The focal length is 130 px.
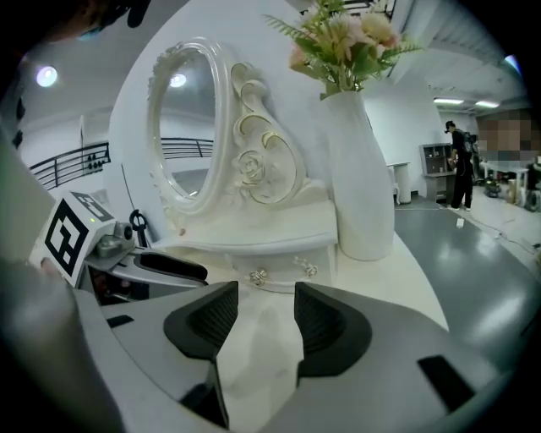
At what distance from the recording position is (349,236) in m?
0.185

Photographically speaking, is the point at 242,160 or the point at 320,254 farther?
the point at 242,160

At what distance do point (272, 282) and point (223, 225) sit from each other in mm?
190

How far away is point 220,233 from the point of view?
9.43 inches

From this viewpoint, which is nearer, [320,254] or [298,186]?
[320,254]

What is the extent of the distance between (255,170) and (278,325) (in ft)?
0.785

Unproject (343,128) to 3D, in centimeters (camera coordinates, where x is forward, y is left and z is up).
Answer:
(13.1, -9.9, 12.1)

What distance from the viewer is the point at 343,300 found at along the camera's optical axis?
73mm

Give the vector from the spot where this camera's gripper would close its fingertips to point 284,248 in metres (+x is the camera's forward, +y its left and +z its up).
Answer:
(0.016, -0.023, 0.026)

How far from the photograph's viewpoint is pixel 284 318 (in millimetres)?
131

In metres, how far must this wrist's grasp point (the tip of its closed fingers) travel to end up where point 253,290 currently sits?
0.108

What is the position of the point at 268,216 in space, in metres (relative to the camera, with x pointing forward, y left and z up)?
(0.246, -0.001, 0.008)

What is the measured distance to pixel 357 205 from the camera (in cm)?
16.0

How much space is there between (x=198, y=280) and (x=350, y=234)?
0.729 ft

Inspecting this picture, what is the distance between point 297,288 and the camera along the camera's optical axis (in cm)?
10.4

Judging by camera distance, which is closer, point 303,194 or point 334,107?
point 334,107

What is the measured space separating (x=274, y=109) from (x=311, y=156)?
0.416 feet

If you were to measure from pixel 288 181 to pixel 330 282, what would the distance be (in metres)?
0.176

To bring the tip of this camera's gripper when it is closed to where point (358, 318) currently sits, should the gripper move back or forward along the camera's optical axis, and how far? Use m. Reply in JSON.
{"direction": "back", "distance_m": 0.055}

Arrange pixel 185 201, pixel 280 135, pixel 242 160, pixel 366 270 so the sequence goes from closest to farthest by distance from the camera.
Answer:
pixel 366 270
pixel 280 135
pixel 242 160
pixel 185 201

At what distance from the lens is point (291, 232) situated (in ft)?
0.466

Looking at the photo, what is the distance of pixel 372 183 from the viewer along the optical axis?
13.7cm

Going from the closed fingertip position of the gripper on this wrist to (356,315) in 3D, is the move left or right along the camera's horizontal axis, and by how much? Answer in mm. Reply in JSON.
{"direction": "right", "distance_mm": 58}

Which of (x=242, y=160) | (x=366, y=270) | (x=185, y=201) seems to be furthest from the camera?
(x=185, y=201)

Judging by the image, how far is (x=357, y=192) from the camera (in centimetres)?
15.4

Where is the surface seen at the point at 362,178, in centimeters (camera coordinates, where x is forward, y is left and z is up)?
(14.3, -12.5, 5.5)

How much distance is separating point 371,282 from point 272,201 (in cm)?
21.3
